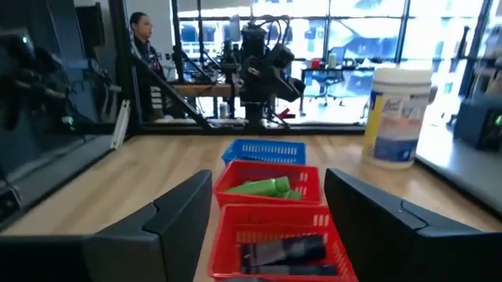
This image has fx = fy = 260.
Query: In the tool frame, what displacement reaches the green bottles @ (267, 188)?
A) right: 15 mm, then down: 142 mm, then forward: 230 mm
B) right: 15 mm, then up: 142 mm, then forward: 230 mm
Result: A) right: 15 mm, then down: 142 mm, then forward: 230 mm
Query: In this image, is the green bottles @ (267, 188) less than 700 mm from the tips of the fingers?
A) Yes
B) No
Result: A) Yes
